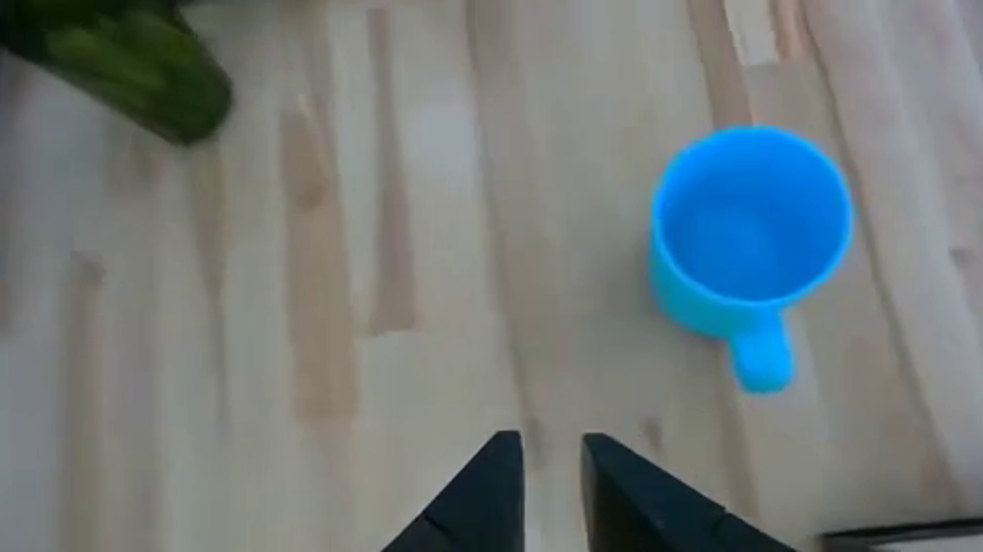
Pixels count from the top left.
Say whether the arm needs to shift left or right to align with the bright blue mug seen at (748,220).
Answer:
right
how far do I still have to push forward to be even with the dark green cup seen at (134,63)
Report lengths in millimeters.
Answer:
~321mm
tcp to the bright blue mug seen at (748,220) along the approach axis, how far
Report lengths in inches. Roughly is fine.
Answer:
~10in
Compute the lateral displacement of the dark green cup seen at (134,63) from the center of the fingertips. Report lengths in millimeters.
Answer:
234mm to the left
